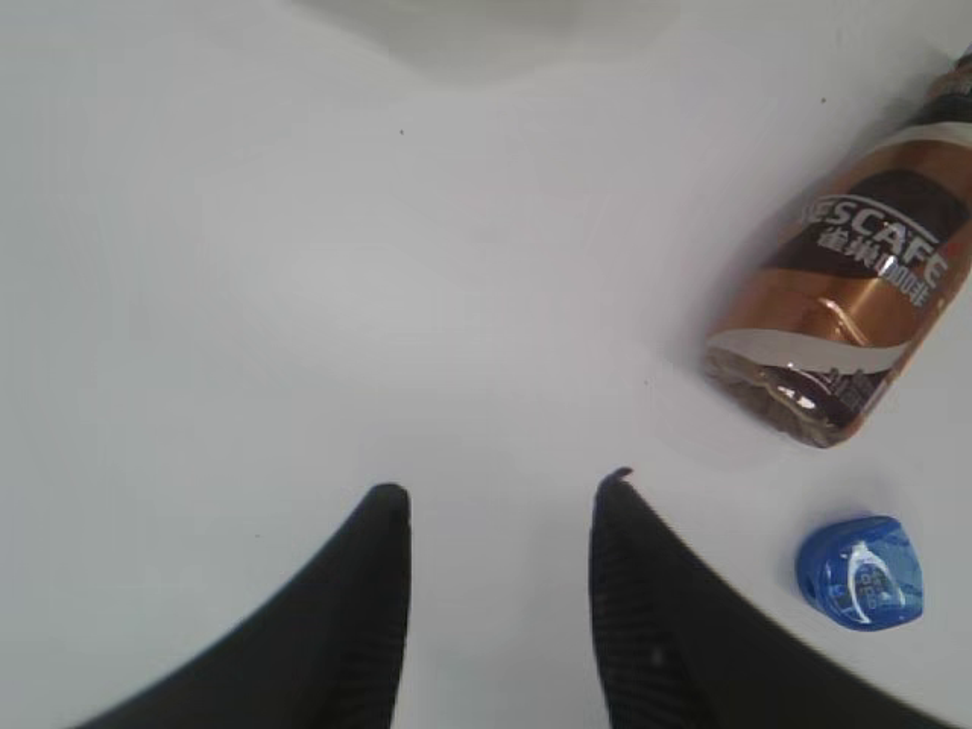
Should the camera swing left or right to carry the blue sharpener away from the centre of the view?
[a] right
[b] left
[b] left
If y grows downward from the top of the photo, does the coffee bottle at x=851, y=290 have a bigger y than the blue sharpener?
[a] no
[b] yes
[a] no
